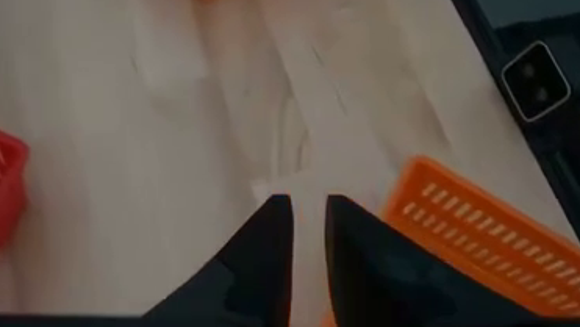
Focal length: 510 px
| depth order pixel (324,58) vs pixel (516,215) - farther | pixel (324,58) |
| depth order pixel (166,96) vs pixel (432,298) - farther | pixel (166,96) |
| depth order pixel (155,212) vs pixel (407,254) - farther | pixel (155,212) |
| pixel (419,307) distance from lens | 6.4 centimeters |
